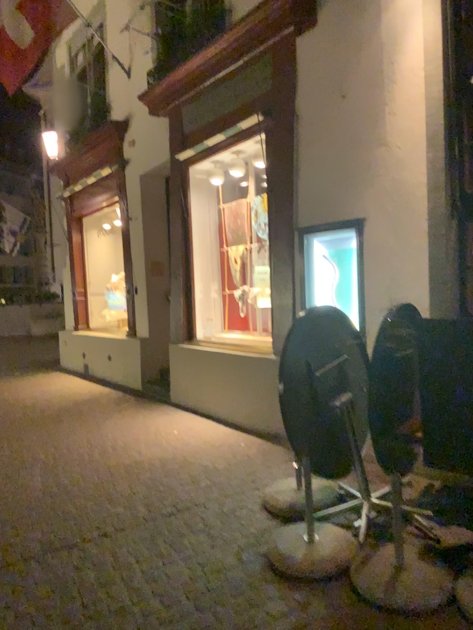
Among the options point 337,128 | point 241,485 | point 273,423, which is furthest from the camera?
point 273,423

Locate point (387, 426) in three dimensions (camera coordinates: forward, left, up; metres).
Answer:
(2.84, -0.82, -0.64)

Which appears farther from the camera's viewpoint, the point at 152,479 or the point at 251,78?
the point at 251,78

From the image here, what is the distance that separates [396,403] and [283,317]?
1.79 m

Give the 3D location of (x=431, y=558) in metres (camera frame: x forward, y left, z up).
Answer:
(2.53, -0.94, -1.21)

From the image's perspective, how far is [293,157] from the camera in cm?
436

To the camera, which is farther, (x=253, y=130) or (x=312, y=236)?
(x=253, y=130)

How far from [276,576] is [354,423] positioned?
3.53ft

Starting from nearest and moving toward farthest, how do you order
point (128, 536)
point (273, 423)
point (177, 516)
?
point (128, 536), point (177, 516), point (273, 423)

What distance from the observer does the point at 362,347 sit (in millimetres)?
3549

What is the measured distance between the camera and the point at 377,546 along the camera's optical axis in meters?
2.58

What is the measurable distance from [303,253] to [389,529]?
2.43m

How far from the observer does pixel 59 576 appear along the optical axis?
106 inches

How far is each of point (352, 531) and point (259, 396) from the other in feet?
6.58

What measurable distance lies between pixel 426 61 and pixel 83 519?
12.0ft

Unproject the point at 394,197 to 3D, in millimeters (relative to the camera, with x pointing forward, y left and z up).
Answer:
(3627, -1097, 770)

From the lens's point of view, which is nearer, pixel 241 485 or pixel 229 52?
pixel 241 485

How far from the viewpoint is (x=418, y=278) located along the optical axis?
3516mm

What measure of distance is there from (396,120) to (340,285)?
1256mm

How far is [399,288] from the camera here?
3.62 metres

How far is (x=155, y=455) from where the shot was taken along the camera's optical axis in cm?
436

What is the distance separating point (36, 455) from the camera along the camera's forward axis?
454 cm

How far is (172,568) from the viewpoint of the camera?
268cm
